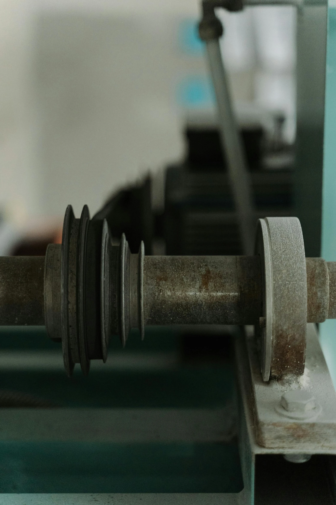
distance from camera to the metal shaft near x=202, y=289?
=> About 0.519 m.
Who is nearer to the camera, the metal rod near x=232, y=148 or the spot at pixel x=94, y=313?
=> The spot at pixel x=94, y=313.
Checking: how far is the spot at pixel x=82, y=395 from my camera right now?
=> About 0.641 m.
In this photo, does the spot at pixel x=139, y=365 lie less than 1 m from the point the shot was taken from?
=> Yes.
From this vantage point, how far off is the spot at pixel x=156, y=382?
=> About 0.674 m.
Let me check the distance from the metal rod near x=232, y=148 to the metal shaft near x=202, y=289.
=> About 0.266 m.
